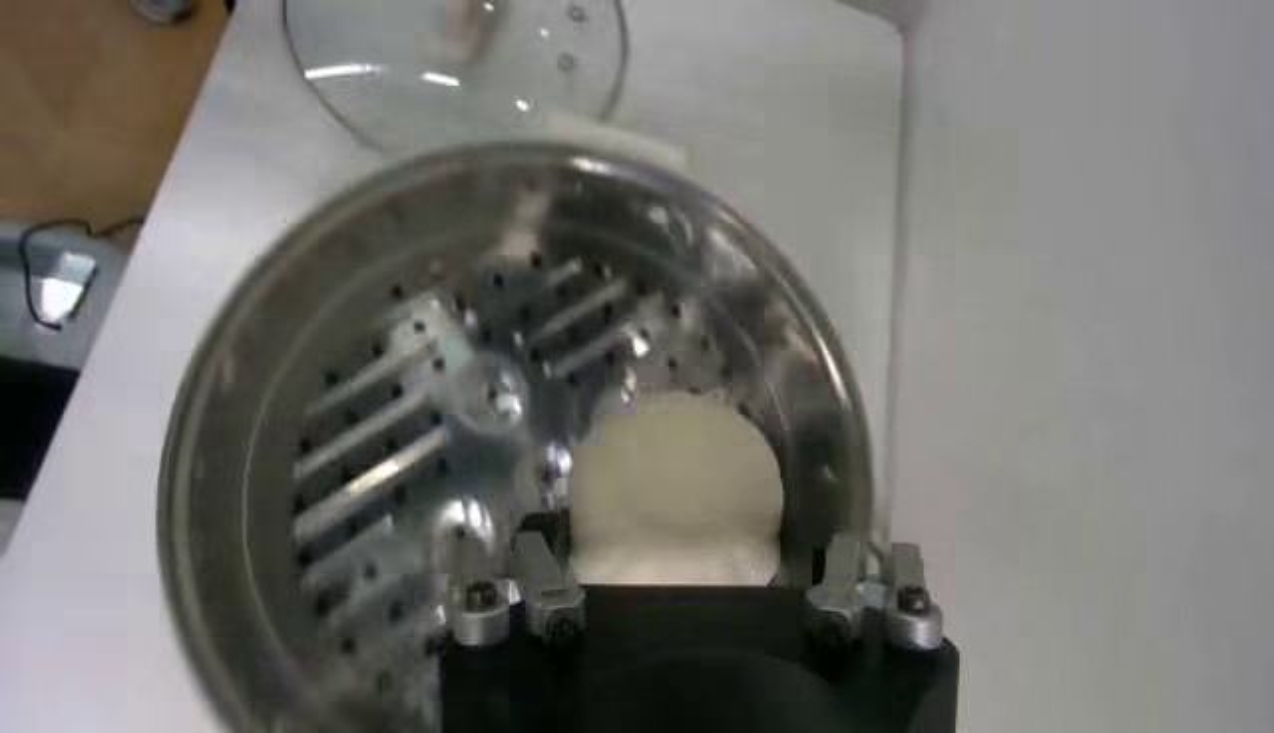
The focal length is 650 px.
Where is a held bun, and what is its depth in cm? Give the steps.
Pixel: (665, 498)
Endpoints: (574, 488), (783, 488)
Apparent size = 783 - 574 = 209 px
Physical size: about 7.3 cm
Distance = focal length * physical size / apparent size = 650 * 7.3 / 209 = 22.7 cm
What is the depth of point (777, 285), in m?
0.322
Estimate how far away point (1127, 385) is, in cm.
36.5
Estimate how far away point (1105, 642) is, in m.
0.341
